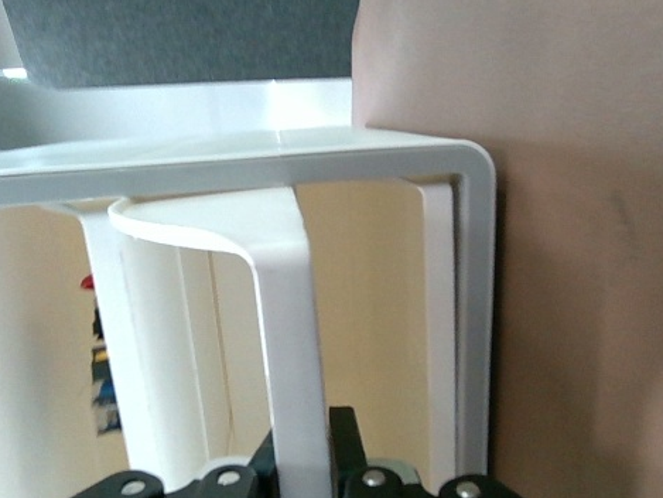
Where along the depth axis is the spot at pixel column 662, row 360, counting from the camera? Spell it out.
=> thirteen centimetres
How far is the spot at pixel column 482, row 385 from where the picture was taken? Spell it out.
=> twenty-four centimetres
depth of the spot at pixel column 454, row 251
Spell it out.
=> twenty-three centimetres
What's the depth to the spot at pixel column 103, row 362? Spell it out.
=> twenty-six centimetres
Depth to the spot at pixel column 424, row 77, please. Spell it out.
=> thirty-two centimetres
